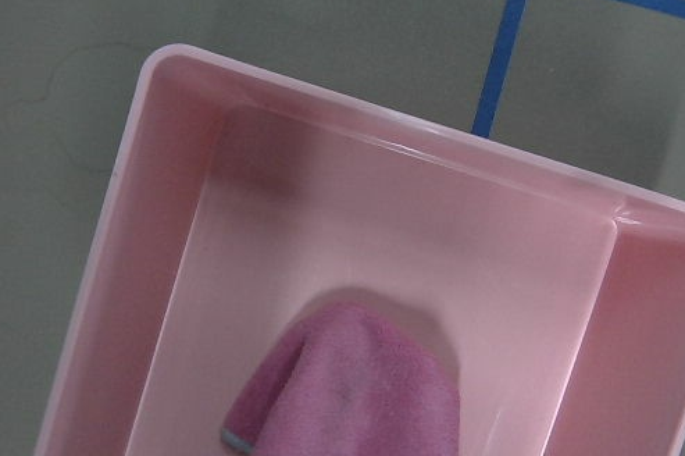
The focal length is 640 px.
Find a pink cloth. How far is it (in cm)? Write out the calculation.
Position in the image: (349, 435)
Edge pixels: (224, 424), (459, 424)
Span in pixels = 459 - 224 = 235 px
Actual span: about 12.8 cm
Distance from the camera = focal length * actual span / span in pixels = 640 * 12.8 / 235 = 34.9 cm
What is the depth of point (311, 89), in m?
0.246
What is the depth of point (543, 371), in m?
0.358
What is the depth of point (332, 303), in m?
0.352
